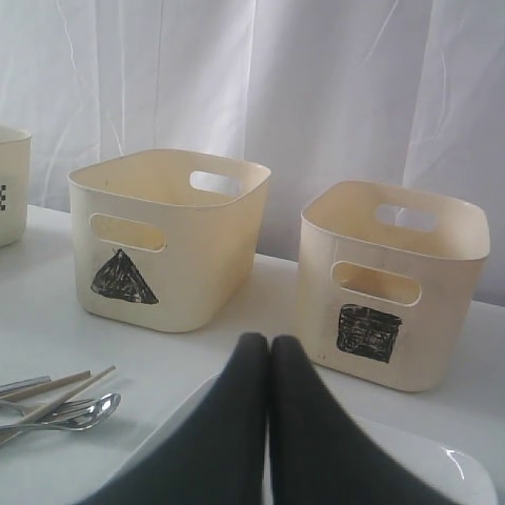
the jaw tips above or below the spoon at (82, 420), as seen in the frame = Above.
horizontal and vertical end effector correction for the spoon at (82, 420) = 5.7 in left; 8.5 in down.
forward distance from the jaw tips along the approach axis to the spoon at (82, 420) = 9.4 in.
